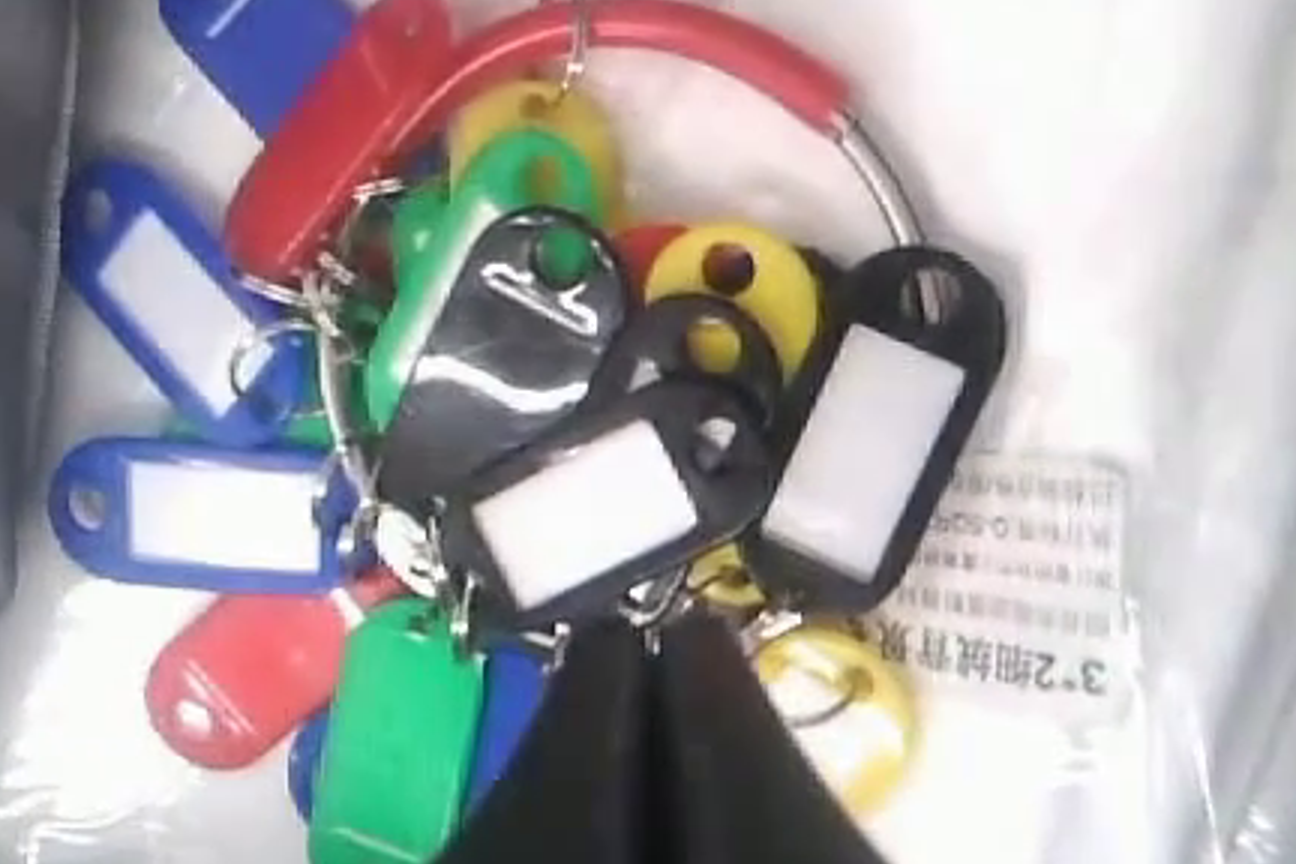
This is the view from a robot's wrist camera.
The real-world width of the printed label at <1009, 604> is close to 2.5 centimeters.
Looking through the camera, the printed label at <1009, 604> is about 18.2 centimeters away.
